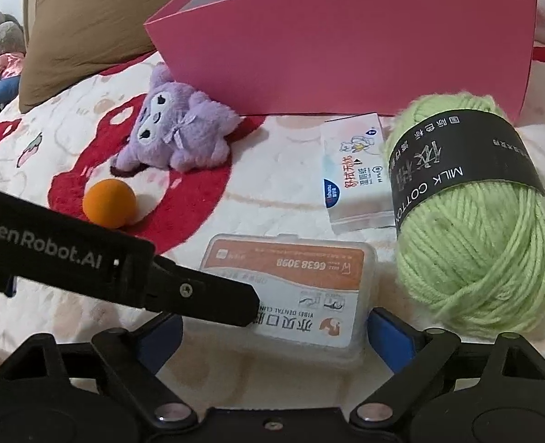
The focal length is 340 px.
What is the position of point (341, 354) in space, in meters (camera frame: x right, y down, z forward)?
(0.028, 0.054, 0.130)

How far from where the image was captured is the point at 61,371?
0.202 ft

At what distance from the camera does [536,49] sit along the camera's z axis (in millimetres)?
245

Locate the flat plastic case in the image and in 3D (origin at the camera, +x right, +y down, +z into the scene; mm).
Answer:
(293, 285), at (10, 29, 152)

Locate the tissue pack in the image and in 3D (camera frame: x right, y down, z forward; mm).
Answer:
(354, 174), at (49, -28, 199)

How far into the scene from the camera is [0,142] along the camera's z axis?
1.673ft

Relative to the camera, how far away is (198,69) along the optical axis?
10.17 inches

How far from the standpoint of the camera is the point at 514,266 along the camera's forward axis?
0.099 meters

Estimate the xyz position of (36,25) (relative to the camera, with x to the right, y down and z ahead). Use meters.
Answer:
(-0.516, -0.435, 0.515)

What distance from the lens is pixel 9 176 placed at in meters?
0.395

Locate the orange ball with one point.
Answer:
[110,201]

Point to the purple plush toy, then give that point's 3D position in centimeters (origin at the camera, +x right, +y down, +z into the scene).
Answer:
[178,134], at (-7.4, -6.9, 25.4)

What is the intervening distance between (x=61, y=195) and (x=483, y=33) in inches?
15.34

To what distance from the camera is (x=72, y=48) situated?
0.478 meters

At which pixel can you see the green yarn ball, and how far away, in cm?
(476, 220), 10.6 cm

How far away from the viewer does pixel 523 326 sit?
10.7 centimetres

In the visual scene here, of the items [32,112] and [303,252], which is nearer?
[303,252]

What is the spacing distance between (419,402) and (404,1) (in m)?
0.202

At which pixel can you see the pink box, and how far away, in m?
[344,51], 0.206 m

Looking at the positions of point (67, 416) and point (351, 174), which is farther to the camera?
point (351, 174)

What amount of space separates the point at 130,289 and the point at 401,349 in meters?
0.086

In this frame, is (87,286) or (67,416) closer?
(67,416)

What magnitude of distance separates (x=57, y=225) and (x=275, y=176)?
176mm
